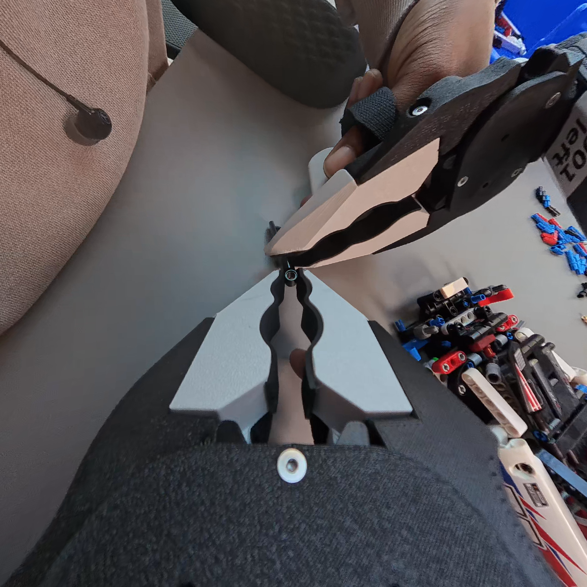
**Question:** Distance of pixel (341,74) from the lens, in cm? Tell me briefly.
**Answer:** I'd estimate 22.7 cm.

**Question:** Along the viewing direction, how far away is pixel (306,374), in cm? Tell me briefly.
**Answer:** I'd say 7.4 cm.

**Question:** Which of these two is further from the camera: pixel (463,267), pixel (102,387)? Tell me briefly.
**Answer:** Looks like pixel (463,267).

